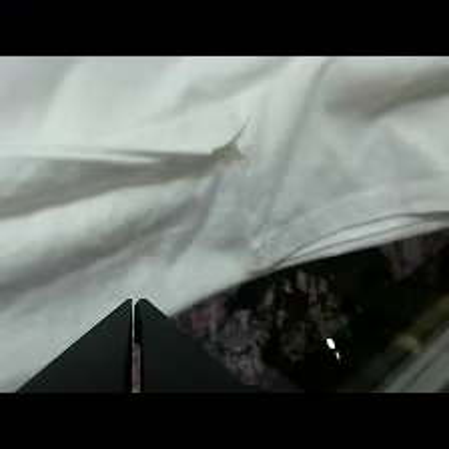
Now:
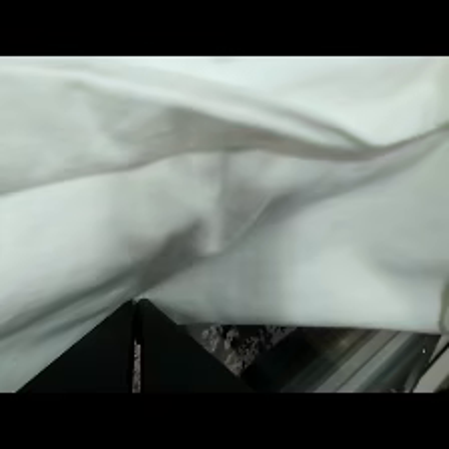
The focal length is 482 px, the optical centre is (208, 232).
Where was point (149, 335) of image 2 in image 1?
on the gripper
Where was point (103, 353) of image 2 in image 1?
on the gripper
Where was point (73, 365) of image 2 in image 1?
on the gripper
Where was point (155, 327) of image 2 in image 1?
on the gripper
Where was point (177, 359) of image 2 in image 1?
on the gripper
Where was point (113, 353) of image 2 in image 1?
on the gripper
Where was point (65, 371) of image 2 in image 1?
on the gripper
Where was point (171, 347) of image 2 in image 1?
on the gripper
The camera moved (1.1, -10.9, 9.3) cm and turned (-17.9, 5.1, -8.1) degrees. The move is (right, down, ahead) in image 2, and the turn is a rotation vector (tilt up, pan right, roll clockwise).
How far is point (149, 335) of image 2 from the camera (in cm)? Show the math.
In image 1: it moves with the camera, so can't triangulate
Estimated depth ≈ 12.8 cm
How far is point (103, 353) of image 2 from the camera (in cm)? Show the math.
In image 1: it moves with the camera, so can't triangulate
Estimated depth ≈ 11.7 cm
